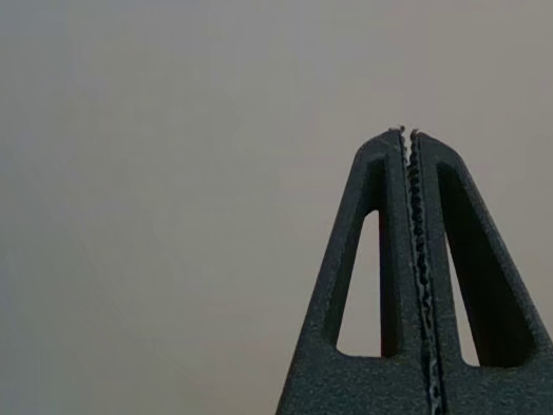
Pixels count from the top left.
How far back from the lens is the surface at (148, 31)?
a: 501 millimeters b: 267 millimeters c: 142 millimeters
Answer:
a
Of the surface at (105, 309) and the surface at (125, 149), which one is farther from the camera?
a: the surface at (125, 149) b: the surface at (105, 309)
Answer:
b
Is the surface at (26, 147) more distant from the camera than 310 millimeters?
a: Yes b: No
Answer:
a
